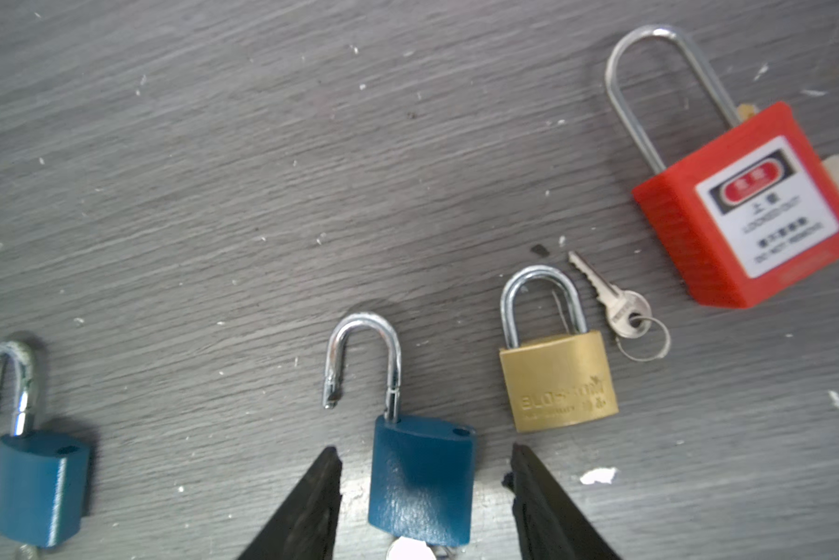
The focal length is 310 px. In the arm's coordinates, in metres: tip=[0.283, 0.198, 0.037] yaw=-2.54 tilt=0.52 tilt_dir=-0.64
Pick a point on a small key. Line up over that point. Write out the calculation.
Small key: at (626, 304)
Spot straight below the gripper: (431, 441)
Error right in the image ≈ 0.067 m
Error up in the image ≈ 0.043 m
Image right, in the arm's axes = (cos(yaw), sin(yaw)) = (cos(-2.54), sin(-2.54)) = (-0.824, -0.566)
Image up, in the arm's axes = (-sin(yaw), cos(yaw)) = (0.566, -0.824)
Move = error right × image right + error up × image up = 0.067 × (-0.824, -0.566) + 0.043 × (0.566, -0.824) = (-0.031, -0.073) m
Goal = tip + move = (0.283, 0.198) + (-0.031, -0.073) = (0.252, 0.125) m
Distance to move = √((-0.031)² + (-0.073)²) = 0.079 m
Lined up before moving (within 0.02 m)? 0.079 ≥ 0.02, so no
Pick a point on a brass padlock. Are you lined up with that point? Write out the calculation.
Brass padlock: at (560, 391)
Spot straight below the gripper: (431, 441)
Error right in the image ≈ 0.044 m
Error up in the image ≈ 0.016 m
Image right, in the arm's axes = (cos(yaw), sin(yaw)) = (cos(-2.54), sin(-2.54)) = (-0.824, -0.566)
Image up, in the arm's axes = (-sin(yaw), cos(yaw)) = (0.566, -0.824)
Move = error right × image right + error up × image up = 0.044 × (-0.824, -0.566) + 0.016 × (0.566, -0.824) = (-0.027, -0.038) m
Goal = tip + move = (0.283, 0.198) + (-0.027, -0.038) = (0.256, 0.160) m
Distance to move = √((-0.027)² + (-0.038)²) = 0.047 m
Lined up (within 0.02 m)? 0.047 ≥ 0.02, so no
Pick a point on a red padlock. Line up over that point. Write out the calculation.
Red padlock: at (753, 220)
Spot straight below the gripper: (431, 441)
Error right in the image ≈ 0.095 m
Error up in the image ≈ 0.068 m
Image right, in the arm's axes = (cos(yaw), sin(yaw)) = (cos(-2.54), sin(-2.54)) = (-0.824, -0.566)
Image up, in the arm's axes = (-sin(yaw), cos(yaw)) = (0.566, -0.824)
Move = error right × image right + error up × image up = 0.095 × (-0.824, -0.566) + 0.068 × (0.566, -0.824) = (-0.040, -0.110) m
Goal = tip + move = (0.283, 0.198) + (-0.040, -0.110) = (0.243, 0.088) m
Distance to move = √((-0.040)² + (-0.110)²) = 0.117 m
Lined up before moving (within 0.02 m)? 0.117 ≥ 0.02, so no
